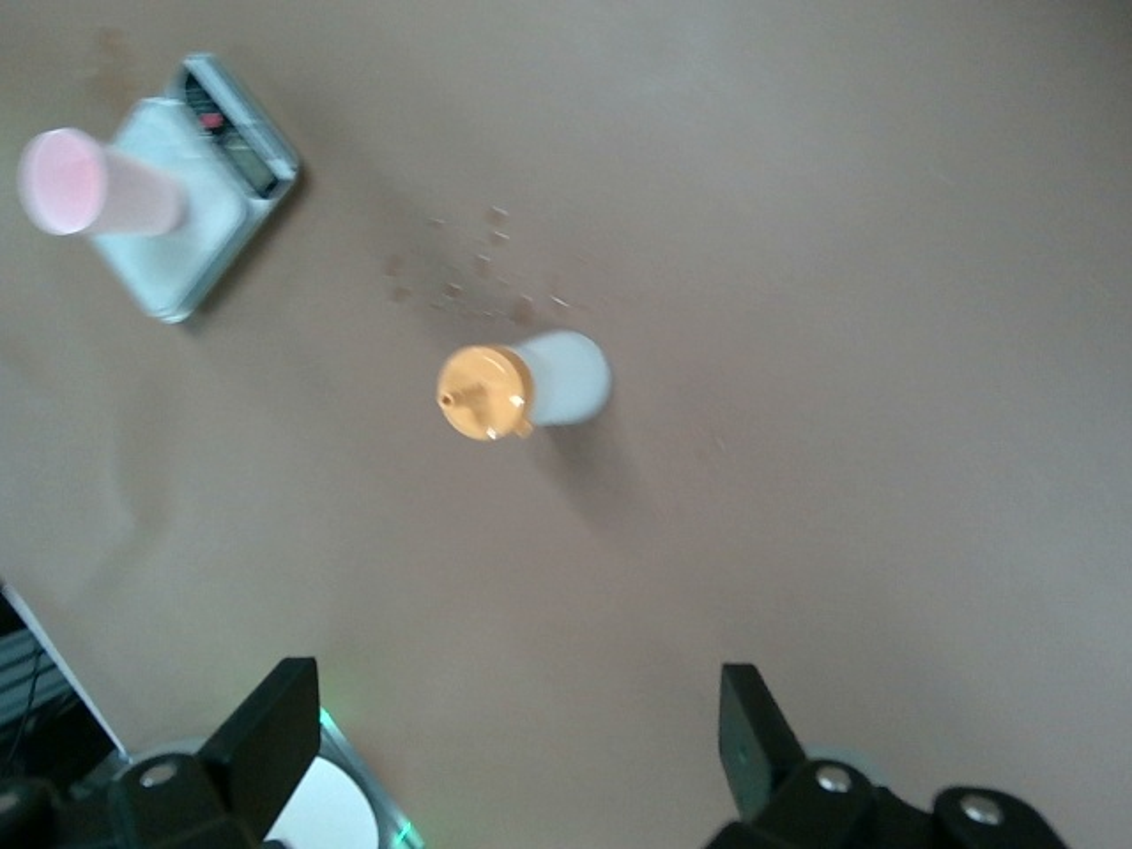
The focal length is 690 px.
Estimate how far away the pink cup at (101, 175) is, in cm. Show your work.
Real size ≈ 6.5 cm
Edge pixels: (101, 144), (101, 232)
Apparent size = 232 - 144 = 88 px
Depth = focal length · real size / apparent size = 690 · 6.5 / 88 = 51.0 cm
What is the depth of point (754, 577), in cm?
51.5
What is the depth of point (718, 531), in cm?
51.9
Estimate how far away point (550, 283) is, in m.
0.535
